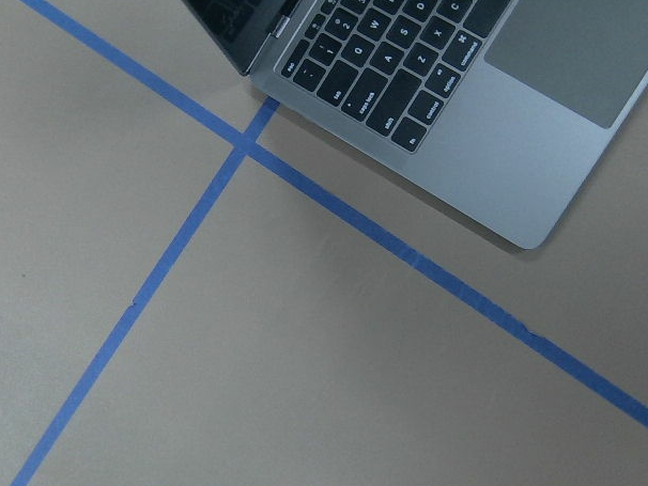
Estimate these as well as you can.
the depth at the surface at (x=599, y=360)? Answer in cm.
29.4cm from the camera.
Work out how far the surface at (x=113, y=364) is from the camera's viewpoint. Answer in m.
Depth: 0.338m.
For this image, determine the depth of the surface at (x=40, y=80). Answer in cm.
It's 35.5cm away.
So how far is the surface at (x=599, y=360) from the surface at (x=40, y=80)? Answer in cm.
roughly 41.6cm
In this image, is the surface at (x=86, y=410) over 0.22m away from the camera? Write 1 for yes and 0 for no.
1
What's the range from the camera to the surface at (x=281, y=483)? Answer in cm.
About 31.8cm.
